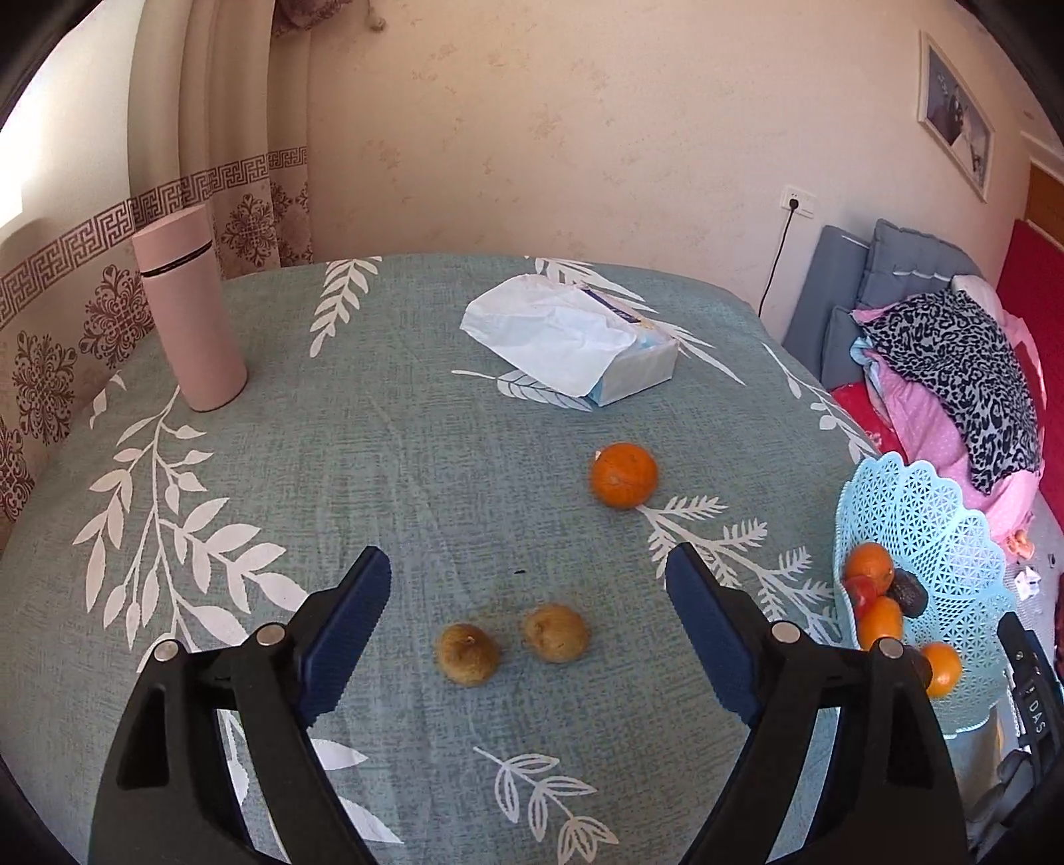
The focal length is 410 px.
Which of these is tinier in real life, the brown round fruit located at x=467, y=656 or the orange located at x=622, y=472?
The brown round fruit

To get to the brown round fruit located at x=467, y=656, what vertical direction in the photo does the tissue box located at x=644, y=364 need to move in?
Down

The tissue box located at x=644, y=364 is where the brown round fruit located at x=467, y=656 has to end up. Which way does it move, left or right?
Right

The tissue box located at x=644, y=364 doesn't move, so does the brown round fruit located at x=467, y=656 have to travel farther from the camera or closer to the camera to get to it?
Farther

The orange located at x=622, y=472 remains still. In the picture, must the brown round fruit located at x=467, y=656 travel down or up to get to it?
Up

